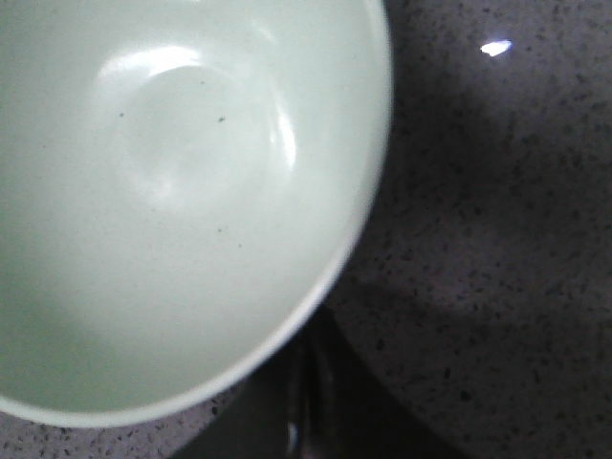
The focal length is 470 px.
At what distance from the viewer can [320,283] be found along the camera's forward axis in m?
0.086

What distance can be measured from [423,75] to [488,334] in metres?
0.077

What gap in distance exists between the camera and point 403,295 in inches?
5.41

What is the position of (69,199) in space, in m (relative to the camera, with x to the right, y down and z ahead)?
(-0.072, -0.006, 0.146)

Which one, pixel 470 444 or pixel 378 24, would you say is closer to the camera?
pixel 378 24

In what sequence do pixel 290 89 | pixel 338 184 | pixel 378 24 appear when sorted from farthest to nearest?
pixel 290 89, pixel 338 184, pixel 378 24

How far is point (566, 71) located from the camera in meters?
0.131

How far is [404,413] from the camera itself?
0.071m

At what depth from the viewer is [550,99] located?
0.432ft

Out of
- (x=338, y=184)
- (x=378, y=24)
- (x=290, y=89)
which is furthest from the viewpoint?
(x=290, y=89)

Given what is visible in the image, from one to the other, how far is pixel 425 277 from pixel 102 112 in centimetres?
11.2

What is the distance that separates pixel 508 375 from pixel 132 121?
135 mm

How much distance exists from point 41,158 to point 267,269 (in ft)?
0.256

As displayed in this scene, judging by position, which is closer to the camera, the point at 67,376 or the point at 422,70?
the point at 67,376

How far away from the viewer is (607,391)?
125 millimetres

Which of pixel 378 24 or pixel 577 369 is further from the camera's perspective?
pixel 577 369

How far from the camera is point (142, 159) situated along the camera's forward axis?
0.151 meters

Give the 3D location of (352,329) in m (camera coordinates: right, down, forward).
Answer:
(0.015, 0.033, 0.140)

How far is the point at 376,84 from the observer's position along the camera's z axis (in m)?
0.092

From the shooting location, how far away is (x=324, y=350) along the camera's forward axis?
9.2cm

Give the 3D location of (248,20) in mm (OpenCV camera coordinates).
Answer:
(-16, -57, 135)

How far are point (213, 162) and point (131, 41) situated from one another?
0.044 m

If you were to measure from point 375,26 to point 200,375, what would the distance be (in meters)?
0.078
